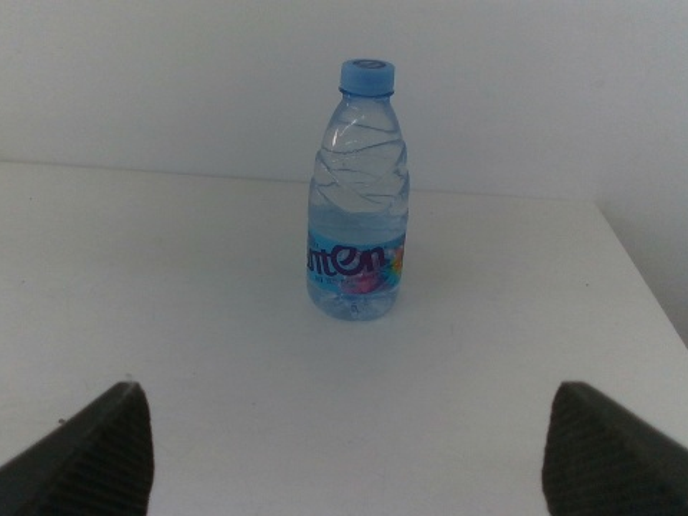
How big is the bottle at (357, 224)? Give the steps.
Real size ≈ 16.5 cm
Opposite edges: (353, 318), (365, 59)
Apparent size = √((365 − 353)² + (318 − 59)²) = 259 px
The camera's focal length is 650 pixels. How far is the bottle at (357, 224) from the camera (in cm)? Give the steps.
Distance = focal length × real size / apparent size = 650 × 16.5 / 259 = 41.4 cm
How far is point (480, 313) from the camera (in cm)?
45.4
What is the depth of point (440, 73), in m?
0.579
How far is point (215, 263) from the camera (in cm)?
49.8
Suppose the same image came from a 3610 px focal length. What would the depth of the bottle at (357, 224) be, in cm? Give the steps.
Distance = focal length × real size / apparent size = 3610 × 16.5 / 259 = 230.0 cm
